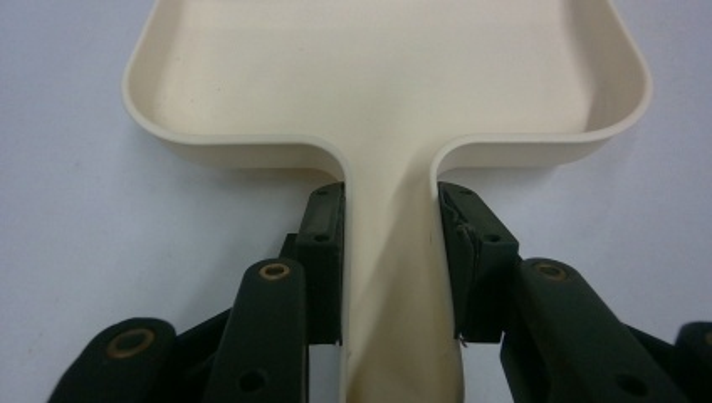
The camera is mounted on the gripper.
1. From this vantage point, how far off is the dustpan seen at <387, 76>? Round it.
Maybe 13 centimetres.
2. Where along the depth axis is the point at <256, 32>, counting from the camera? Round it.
14 centimetres or so.
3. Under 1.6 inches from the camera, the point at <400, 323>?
no
